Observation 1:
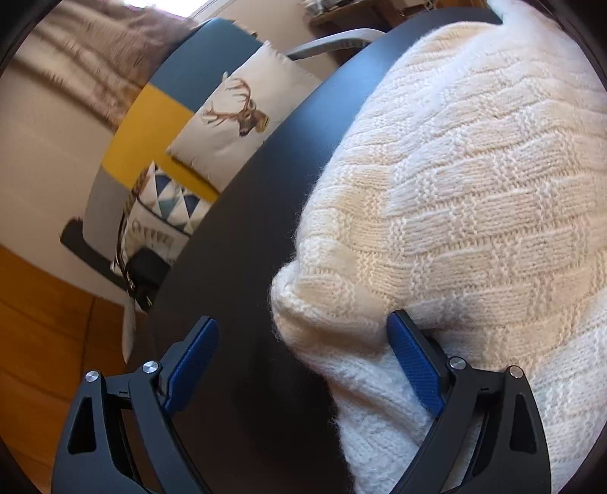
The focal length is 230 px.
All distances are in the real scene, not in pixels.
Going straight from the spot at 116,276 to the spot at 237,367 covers 114.0 centimeters.
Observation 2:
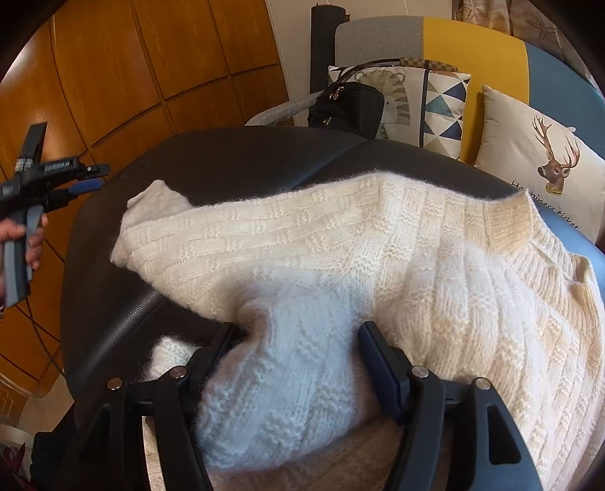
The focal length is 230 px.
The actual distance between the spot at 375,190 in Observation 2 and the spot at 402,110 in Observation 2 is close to 61.5 centimeters.
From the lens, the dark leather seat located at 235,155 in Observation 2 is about 36.8 centimeters away.
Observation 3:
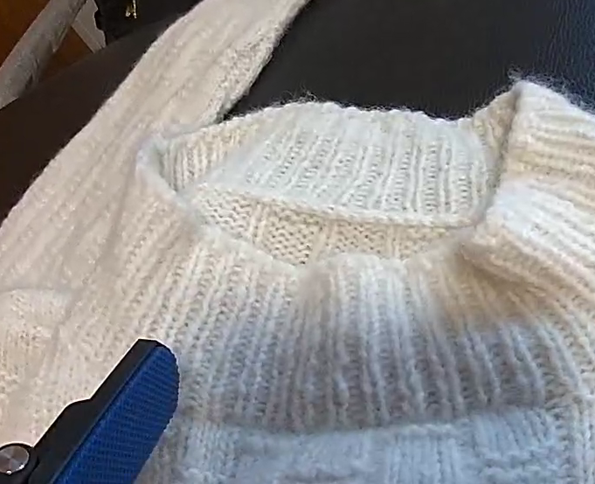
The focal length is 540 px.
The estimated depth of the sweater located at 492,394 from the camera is 10.6 centimeters.
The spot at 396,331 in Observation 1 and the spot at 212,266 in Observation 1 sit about 24.3 centimeters from each other.
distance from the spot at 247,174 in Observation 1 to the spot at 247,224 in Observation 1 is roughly 10.2 centimeters
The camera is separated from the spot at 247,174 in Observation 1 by 32.5 centimeters.
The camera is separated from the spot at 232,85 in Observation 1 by 59.0 centimeters.
